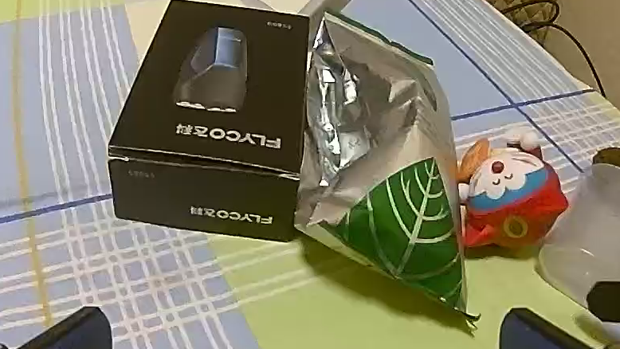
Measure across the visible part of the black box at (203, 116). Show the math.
True span ~ 7.8 cm
Opposite edges: (124, 106), (303, 129)
Span in the image = sqrt((303 - 124)**2 + (129 - 106)**2) = 180 px
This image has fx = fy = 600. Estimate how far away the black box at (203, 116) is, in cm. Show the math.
Distance = focal length * true span / span in the image = 600 * 7.8 / 180 = 26.0 cm
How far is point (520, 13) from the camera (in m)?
0.913
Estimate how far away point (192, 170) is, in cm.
23.4
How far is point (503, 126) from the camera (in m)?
0.356
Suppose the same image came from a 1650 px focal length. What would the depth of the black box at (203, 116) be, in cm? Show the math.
Distance = focal length * true span / span in the image = 1650 * 7.8 / 180 = 71.5 cm
